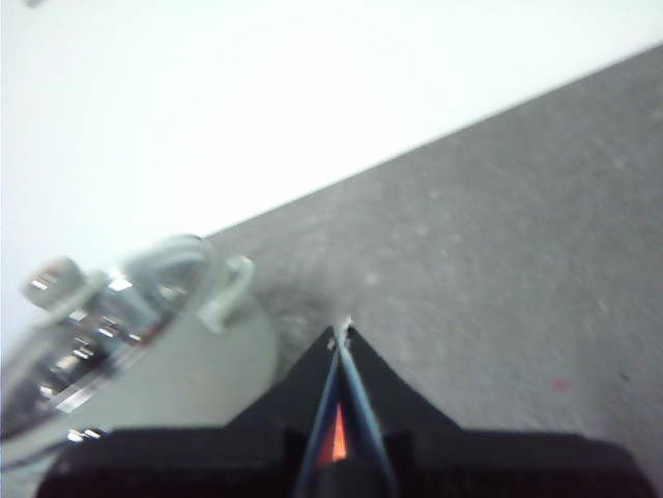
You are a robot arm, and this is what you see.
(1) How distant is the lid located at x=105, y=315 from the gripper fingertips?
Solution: 35.1 cm
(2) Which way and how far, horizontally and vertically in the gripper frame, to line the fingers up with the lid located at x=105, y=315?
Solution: 20.7 cm to the left, 13.4 cm down
